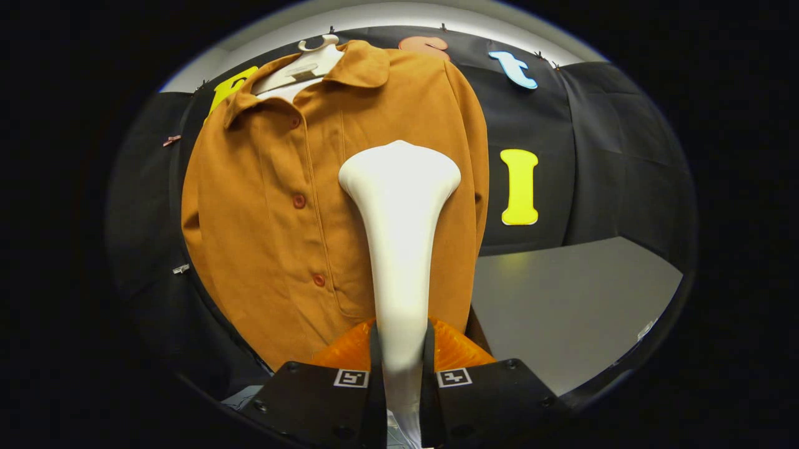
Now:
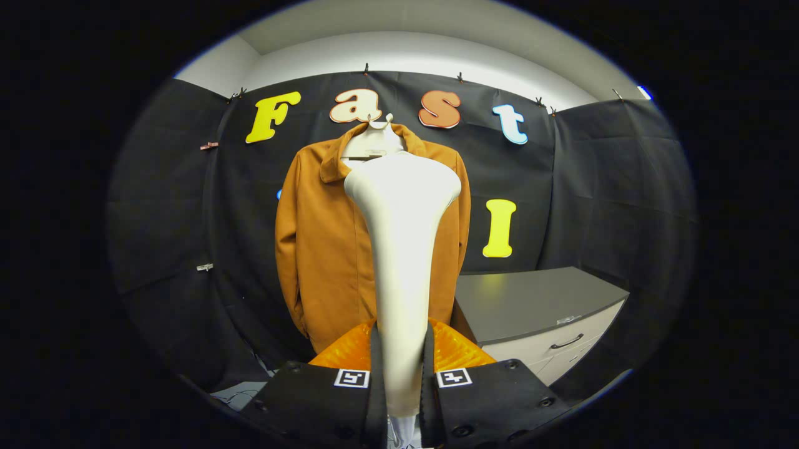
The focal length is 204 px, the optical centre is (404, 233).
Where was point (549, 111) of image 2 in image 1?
[552, 65]
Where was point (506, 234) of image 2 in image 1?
[529, 194]
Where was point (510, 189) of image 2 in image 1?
[527, 137]
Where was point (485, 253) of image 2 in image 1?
[506, 220]
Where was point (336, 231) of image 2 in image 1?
[241, 201]
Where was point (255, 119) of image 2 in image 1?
[212, 103]
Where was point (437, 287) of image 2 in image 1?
[436, 292]
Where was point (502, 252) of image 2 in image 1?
[527, 218]
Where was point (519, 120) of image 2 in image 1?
[523, 66]
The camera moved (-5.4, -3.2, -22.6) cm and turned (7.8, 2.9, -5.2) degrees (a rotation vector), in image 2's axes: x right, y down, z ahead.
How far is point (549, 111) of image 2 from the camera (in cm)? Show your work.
Same point in image 1: (552, 65)
Lens distortion: too large to triangulate
Estimated depth: about 81.0 cm
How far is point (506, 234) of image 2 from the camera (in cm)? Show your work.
Same point in image 1: (529, 194)
Lens distortion: too large to triangulate
Estimated depth: about 90.5 cm
